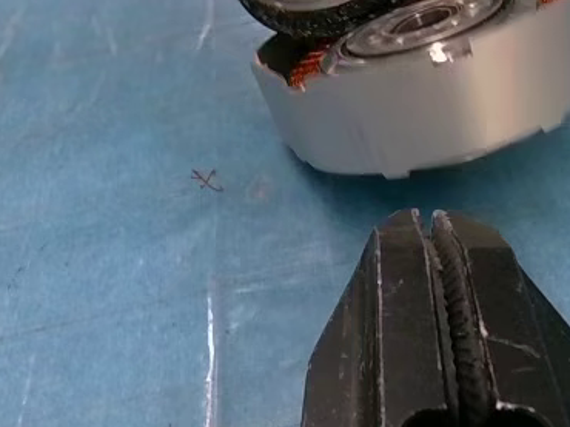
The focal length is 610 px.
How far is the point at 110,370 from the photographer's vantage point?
15.8 cm

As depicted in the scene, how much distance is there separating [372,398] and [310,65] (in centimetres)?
10.1

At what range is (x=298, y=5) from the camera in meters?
0.15

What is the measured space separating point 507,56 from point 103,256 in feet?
0.40

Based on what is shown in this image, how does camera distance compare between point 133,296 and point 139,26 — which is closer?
point 133,296

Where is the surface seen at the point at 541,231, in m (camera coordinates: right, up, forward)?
(0.068, -0.005, 0.156)

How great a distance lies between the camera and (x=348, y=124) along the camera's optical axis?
0.447ft

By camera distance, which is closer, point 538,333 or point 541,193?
point 538,333

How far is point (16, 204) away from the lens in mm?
202

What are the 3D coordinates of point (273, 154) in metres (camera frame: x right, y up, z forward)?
(-0.003, 0.019, 0.194)

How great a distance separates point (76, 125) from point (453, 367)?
0.19 meters

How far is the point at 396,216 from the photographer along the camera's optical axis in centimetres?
9.2

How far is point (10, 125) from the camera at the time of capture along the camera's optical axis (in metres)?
0.23

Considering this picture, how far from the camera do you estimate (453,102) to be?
12.4cm

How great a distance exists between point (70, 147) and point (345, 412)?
176 millimetres

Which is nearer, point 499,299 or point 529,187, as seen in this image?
point 499,299

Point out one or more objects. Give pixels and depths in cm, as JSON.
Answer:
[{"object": "round silver motor housing", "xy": [449, 87], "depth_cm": 12.3}]

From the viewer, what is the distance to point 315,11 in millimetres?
150
